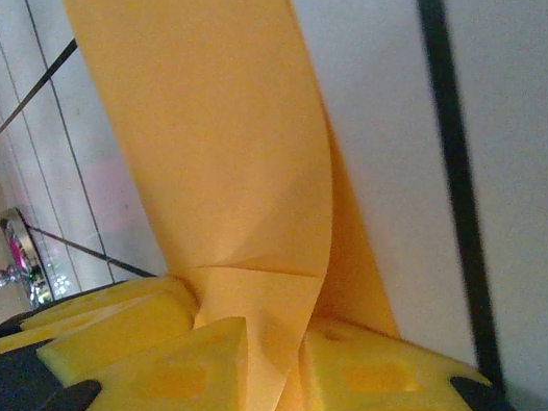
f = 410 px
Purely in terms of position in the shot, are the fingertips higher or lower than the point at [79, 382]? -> higher
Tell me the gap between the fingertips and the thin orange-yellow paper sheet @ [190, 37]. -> 7.3 cm
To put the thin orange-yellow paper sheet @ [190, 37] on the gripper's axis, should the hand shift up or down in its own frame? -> up
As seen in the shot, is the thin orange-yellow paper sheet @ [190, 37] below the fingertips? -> no
